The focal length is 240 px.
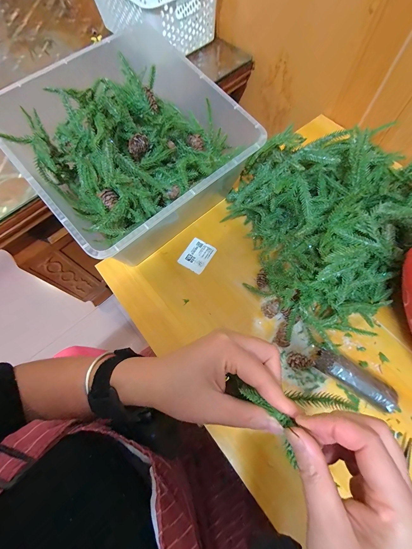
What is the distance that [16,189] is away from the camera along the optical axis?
470 millimetres

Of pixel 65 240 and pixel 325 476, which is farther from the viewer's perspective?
pixel 65 240

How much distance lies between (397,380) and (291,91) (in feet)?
2.149

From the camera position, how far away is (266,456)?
322 millimetres

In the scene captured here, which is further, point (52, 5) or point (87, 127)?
point (52, 5)

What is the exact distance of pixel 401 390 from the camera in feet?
1.096

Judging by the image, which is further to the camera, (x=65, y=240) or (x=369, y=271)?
(x=65, y=240)

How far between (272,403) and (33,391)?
0.762 feet

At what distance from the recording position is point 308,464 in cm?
15.1

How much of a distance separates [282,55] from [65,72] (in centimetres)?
47.4

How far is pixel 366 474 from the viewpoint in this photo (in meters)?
0.136

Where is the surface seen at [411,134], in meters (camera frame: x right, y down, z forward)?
(0.387, -0.264, 0.452)

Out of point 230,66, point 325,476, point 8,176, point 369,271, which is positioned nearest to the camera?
point 325,476

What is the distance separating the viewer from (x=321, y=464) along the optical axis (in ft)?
0.487

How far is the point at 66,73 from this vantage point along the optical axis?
0.375 metres

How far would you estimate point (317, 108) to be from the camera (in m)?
0.559

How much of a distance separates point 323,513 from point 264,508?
0.210m

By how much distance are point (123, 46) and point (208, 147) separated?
22.9 centimetres

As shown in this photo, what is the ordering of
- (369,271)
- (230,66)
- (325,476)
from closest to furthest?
(325,476), (369,271), (230,66)

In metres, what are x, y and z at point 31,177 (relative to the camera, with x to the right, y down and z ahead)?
(-0.218, -0.121, 0.298)

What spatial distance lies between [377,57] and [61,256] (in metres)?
0.808

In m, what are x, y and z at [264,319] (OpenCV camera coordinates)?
(0.092, 0.071, 0.380)

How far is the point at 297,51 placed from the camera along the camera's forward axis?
1.715ft
